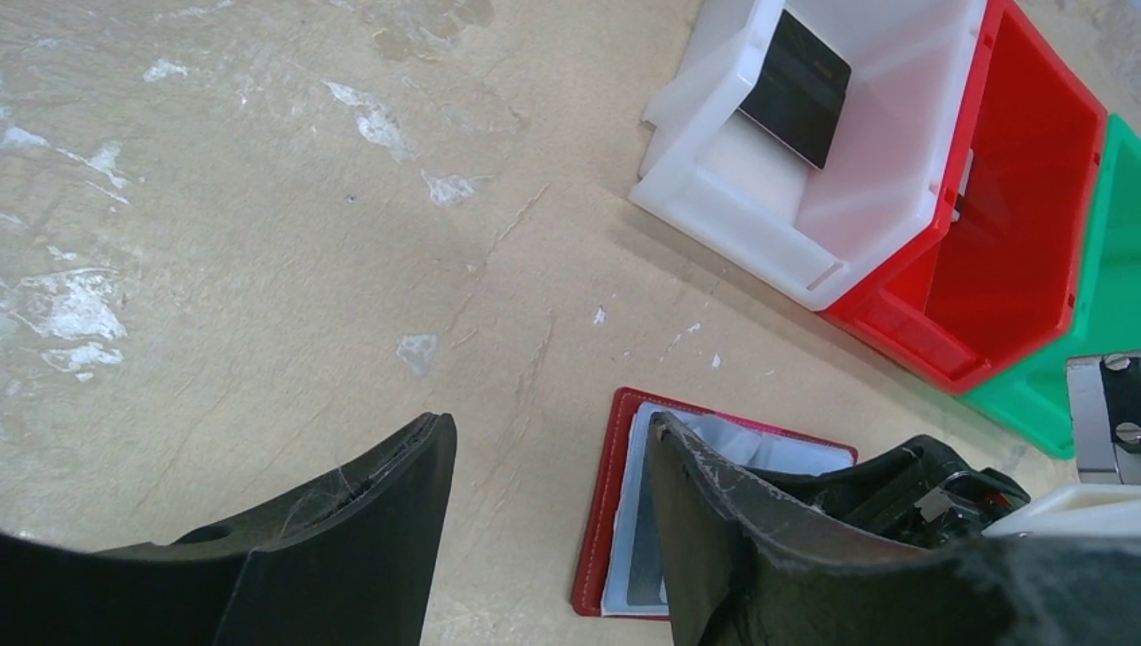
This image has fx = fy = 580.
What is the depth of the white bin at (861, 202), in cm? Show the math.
Physical span ≈ 13.5 cm
Edges: (656, 96), (945, 166)
Apparent span = √((945 - 656)² + (166 - 96)²) = 297 px
Distance from the camera = focal length × physical span / apparent span = 580 × 13.5 / 297 = 26.4 cm
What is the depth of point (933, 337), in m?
0.31
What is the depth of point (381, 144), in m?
0.23
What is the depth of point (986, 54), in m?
0.28
